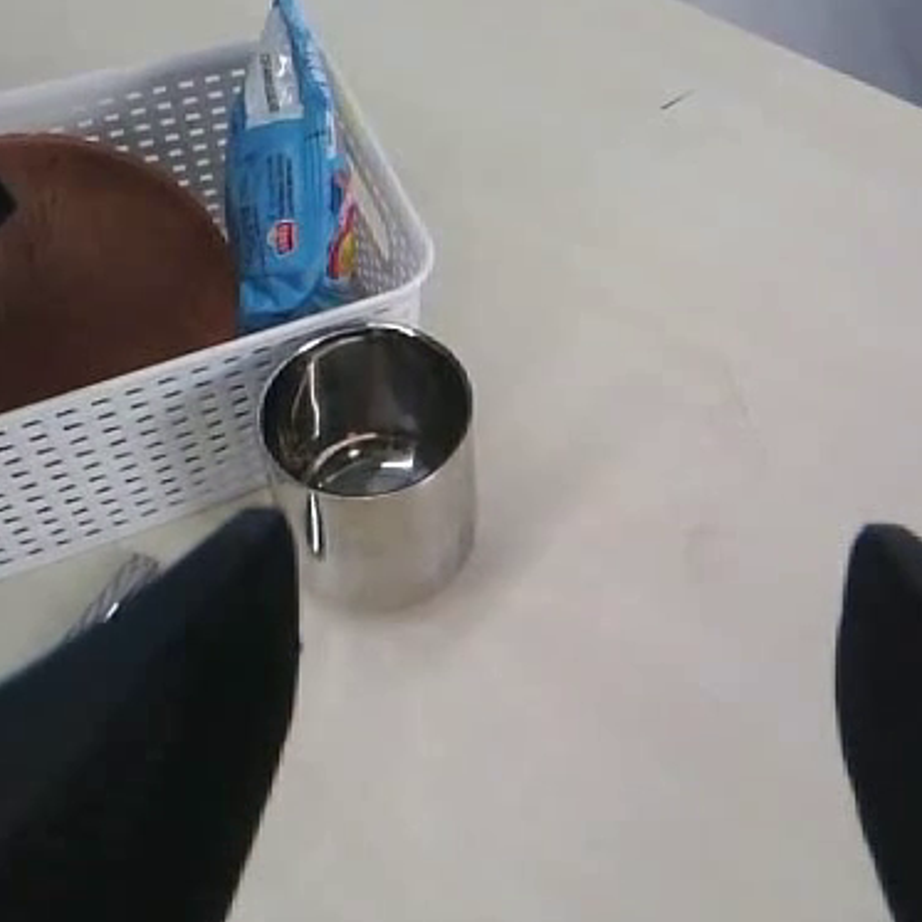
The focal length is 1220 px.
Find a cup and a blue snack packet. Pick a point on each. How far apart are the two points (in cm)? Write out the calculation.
Cup: pixel (369, 409), depth ≈ 41.8 cm
Blue snack packet: pixel (290, 198), depth ≈ 42.1 cm
Difference in the image plane ≈ 7.7 cm
Depth difference = 42.1 − 41.8 = 0.3 cm
Straight-line distance = √(difference in the image plane² + depth difference²) = √(7.7² + 0.3²) = 7.7 cm
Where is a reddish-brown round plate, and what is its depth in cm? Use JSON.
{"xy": [105, 283], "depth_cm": 45.8}
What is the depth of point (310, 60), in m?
0.441
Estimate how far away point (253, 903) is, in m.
0.358
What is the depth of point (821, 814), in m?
0.377
